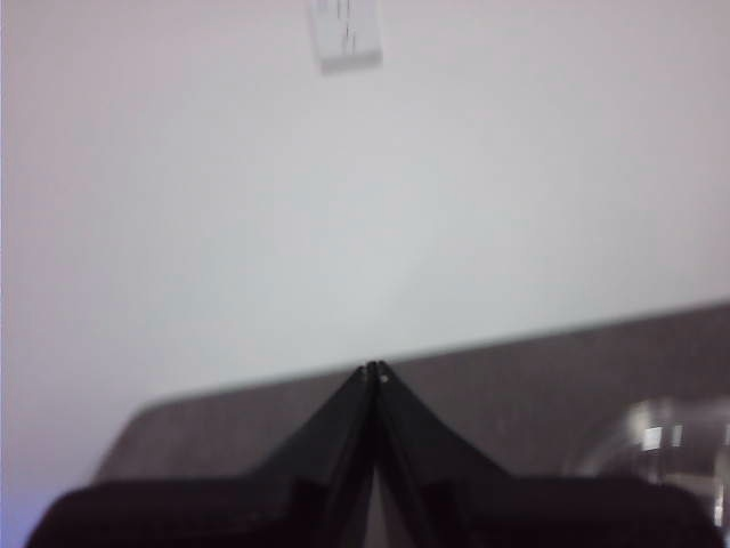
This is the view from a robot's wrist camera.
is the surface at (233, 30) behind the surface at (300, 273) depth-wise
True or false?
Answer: False.
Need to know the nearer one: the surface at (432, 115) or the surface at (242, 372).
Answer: The surface at (432, 115).
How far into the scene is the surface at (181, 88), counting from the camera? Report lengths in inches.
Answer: 27 in.
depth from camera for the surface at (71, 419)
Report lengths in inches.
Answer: 33 in.
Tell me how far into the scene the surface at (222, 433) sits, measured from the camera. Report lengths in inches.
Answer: 29 in.
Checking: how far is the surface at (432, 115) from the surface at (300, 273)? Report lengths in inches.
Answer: 12 in.
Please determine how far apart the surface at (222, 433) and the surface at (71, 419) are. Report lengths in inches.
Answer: 11 in.
